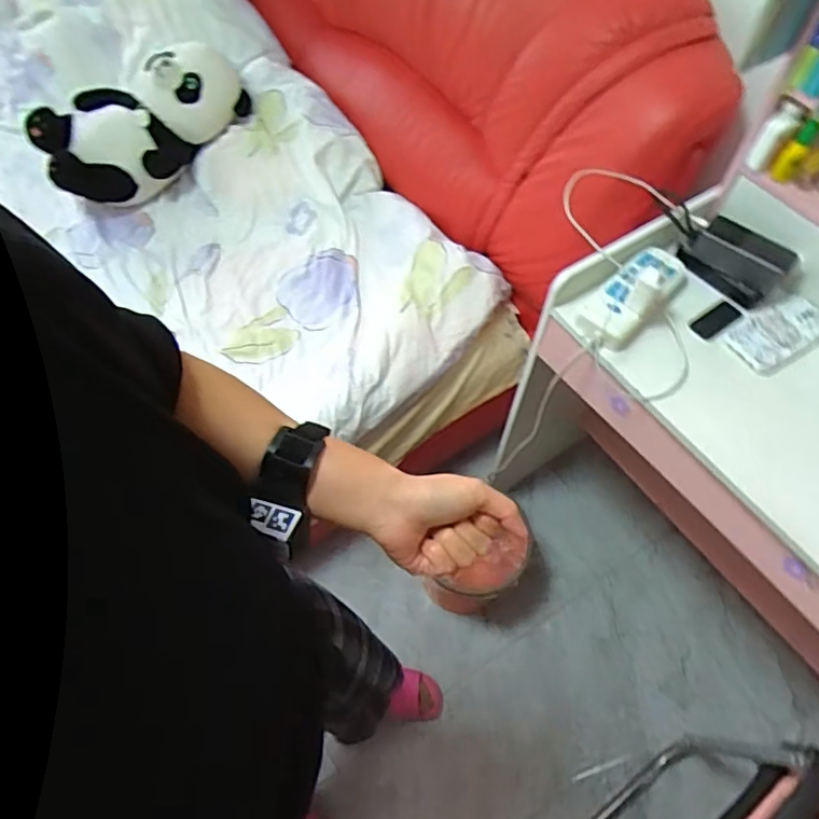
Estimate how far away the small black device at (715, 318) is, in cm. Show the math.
Opposite edges: (696, 335), (734, 306)
Physical size ≈ 7.0 cm
Apparent size = √((734 - 696)² + (335 - 306)²) = 48 px
Focal length ≈ 610 px
Distance = focal length · physical size / apparent size = 610 · 7.0 / 48 = 89.0 cm
